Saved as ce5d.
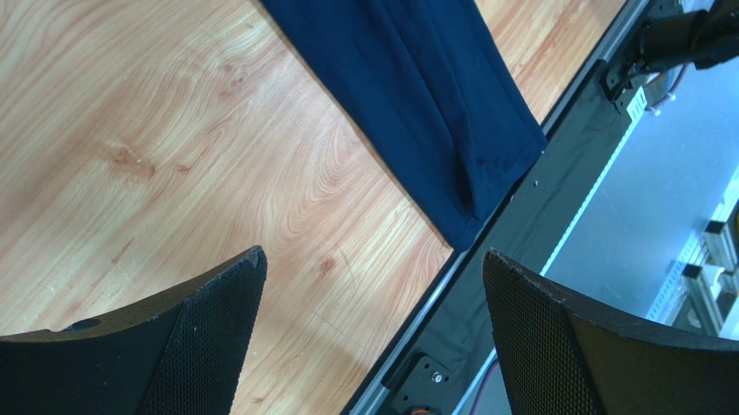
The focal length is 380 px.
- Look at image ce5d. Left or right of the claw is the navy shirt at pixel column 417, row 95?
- Right, that's it.
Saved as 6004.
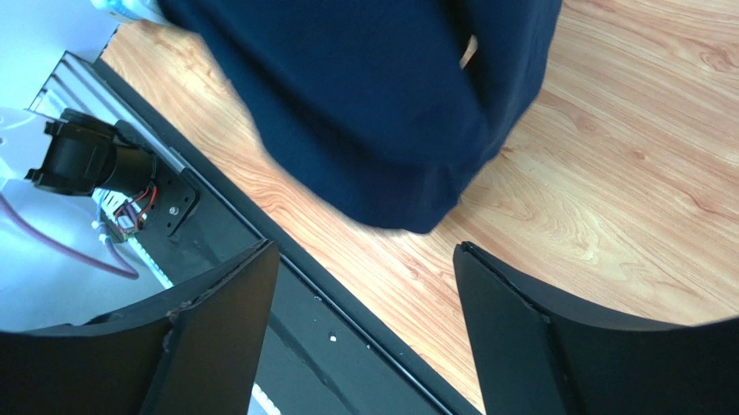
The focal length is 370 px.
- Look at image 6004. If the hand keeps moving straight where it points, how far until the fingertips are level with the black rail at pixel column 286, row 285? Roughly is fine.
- 0.11 m along the approach axis.
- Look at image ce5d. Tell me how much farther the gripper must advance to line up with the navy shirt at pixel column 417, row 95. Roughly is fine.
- The navy shirt at pixel column 417, row 95: 0.22 m.
